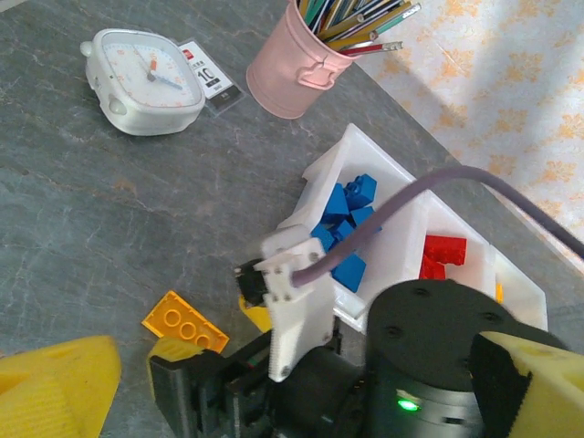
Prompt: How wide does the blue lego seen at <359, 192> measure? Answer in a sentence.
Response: Measured across, the blue lego seen at <359, 192> comes to 3.5 centimetres.

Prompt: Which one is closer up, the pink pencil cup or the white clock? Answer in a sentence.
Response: Weighing the pink pencil cup against the white clock for camera distance, the nearer is the white clock.

